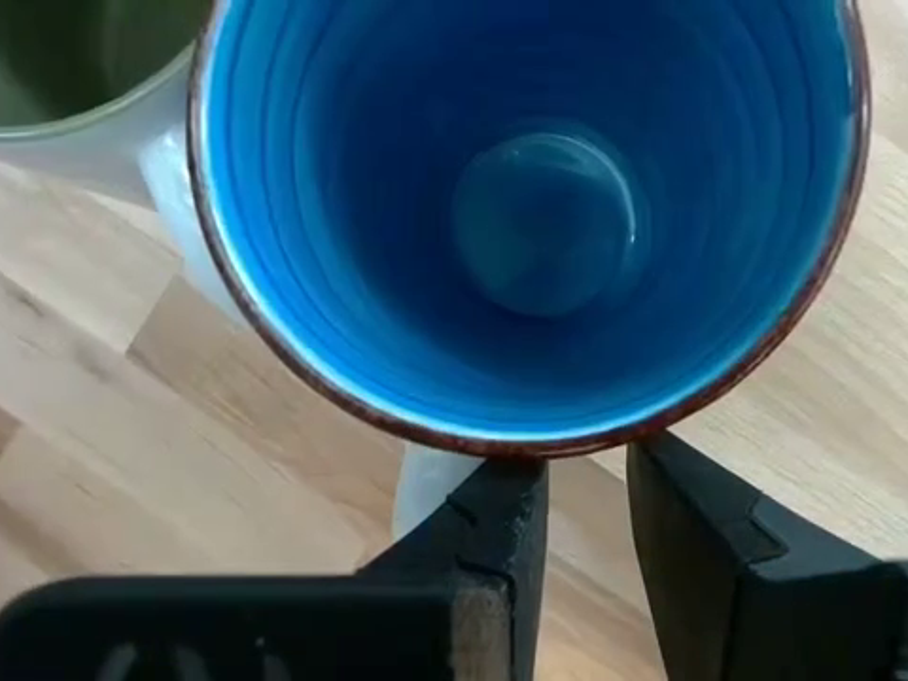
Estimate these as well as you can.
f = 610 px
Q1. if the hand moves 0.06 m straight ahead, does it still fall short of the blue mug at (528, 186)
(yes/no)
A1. yes

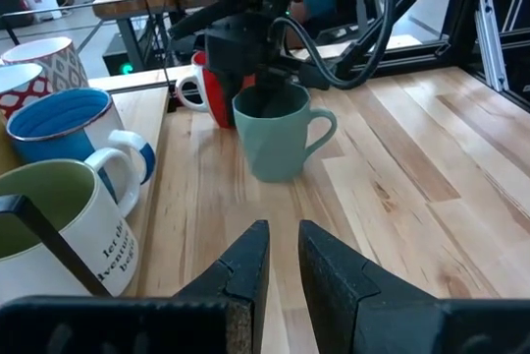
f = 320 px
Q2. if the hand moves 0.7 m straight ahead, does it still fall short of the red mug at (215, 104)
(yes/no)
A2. no

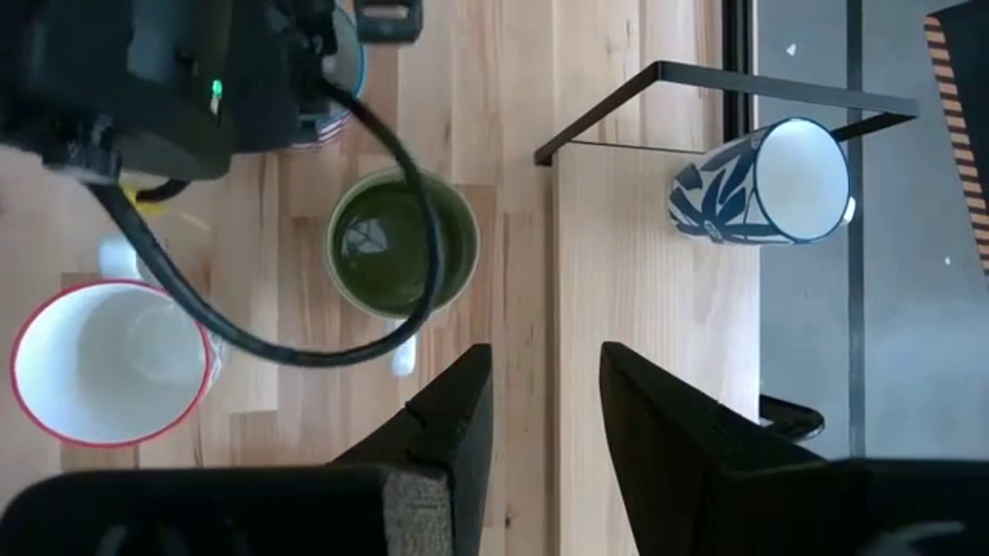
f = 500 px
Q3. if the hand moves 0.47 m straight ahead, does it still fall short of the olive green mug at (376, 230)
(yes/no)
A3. no

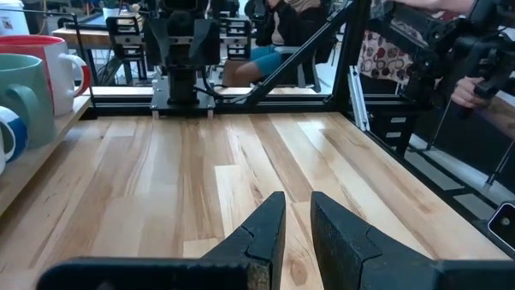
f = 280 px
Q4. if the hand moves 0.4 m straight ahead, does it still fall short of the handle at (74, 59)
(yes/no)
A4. no

